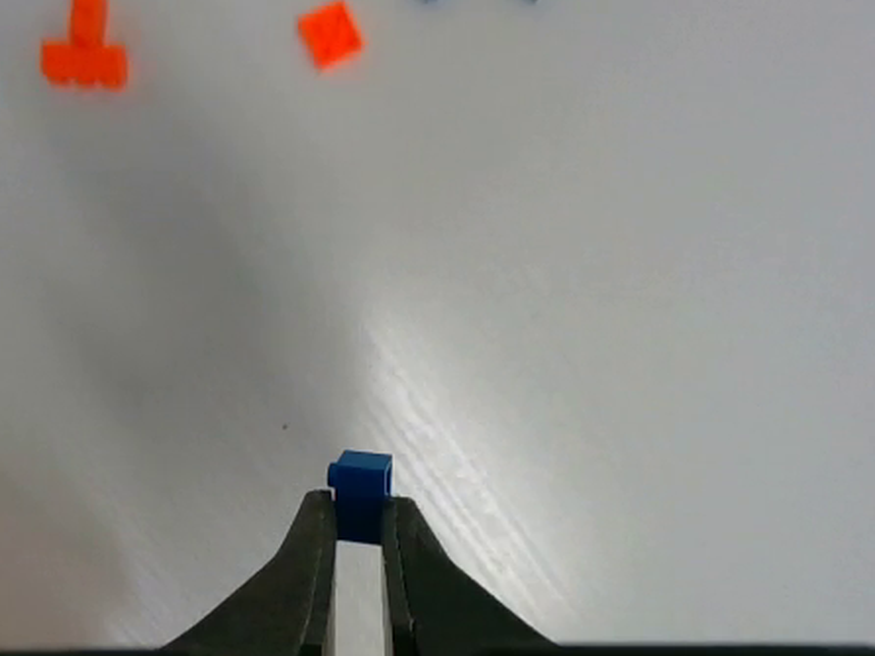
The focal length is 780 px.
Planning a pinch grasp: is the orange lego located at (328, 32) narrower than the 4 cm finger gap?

yes

